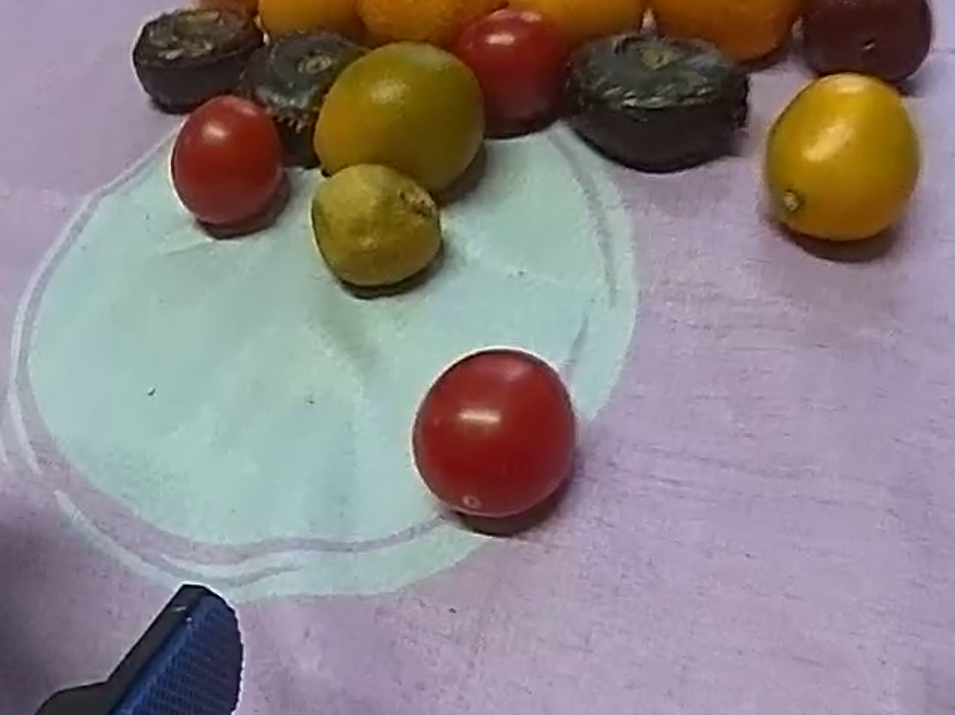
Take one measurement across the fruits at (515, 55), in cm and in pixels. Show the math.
True span ≈ 3.4 cm
Edge pixels: (499, 11), (544, 128)
Span in the image = √((544 - 499)² + (128 - 11)²) = 125 px
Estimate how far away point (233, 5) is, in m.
0.28
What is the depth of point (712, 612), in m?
0.15
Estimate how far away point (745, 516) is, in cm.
16.6
